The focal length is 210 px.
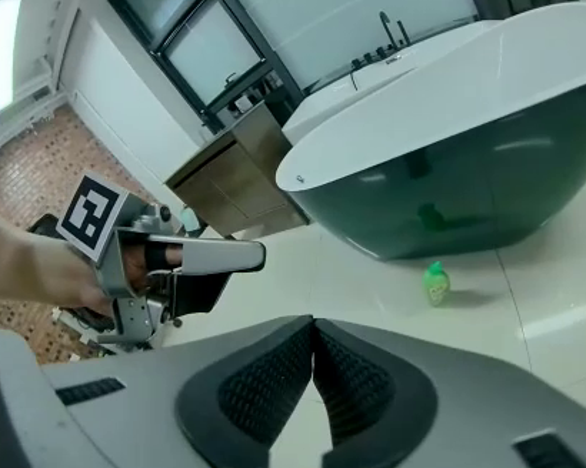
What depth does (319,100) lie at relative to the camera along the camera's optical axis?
1.200 m

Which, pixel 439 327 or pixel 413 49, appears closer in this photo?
pixel 439 327

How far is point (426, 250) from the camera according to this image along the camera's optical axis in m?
0.677

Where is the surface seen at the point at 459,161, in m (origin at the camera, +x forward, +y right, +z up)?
(0.332, 0.323, 0.137)

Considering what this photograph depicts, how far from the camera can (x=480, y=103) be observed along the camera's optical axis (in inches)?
22.78

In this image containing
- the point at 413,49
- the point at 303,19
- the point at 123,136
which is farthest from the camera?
the point at 123,136

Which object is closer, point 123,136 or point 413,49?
point 413,49

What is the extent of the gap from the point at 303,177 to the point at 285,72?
3.866ft

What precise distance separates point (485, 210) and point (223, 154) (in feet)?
3.682

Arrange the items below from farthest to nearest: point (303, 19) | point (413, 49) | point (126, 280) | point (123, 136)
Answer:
point (123, 136), point (303, 19), point (413, 49), point (126, 280)

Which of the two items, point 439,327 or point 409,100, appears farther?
point 409,100

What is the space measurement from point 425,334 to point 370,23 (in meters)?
1.821

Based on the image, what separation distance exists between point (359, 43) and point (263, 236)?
1580 millimetres

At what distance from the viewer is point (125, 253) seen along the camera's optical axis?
0.176 metres

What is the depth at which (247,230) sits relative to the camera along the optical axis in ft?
5.896

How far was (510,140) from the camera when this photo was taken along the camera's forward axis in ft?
0.830

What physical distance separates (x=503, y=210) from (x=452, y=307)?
13.59 inches

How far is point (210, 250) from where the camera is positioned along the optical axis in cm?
18.7

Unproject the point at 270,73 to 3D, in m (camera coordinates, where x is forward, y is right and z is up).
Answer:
(1.448, -0.205, 1.263)

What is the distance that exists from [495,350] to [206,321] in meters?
1.439

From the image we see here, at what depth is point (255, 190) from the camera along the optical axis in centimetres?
121.6

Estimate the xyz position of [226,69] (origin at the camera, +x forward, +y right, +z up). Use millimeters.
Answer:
(1499, -596, 1366)

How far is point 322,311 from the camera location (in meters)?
0.880
